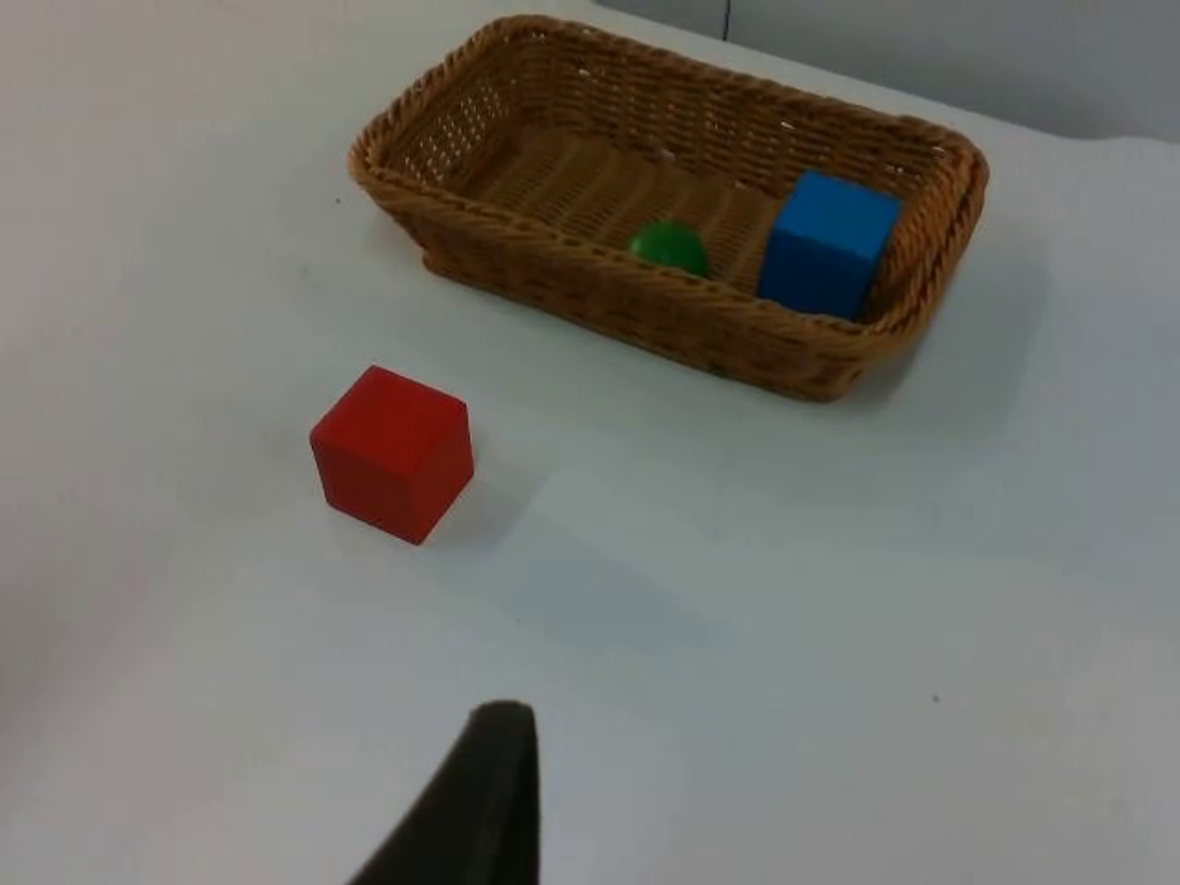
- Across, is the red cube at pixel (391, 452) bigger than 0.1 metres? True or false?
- False
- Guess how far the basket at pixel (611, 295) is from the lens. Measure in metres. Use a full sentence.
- In camera coordinates, the basket at pixel (611, 295) has a depth of 0.538 metres.
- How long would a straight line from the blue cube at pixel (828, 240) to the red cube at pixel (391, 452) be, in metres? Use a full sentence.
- The red cube at pixel (391, 452) lies at a distance from the blue cube at pixel (828, 240) of about 0.223 metres.
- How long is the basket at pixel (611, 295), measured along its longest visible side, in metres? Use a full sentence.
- Physically, the basket at pixel (611, 295) is about 0.296 metres in length.
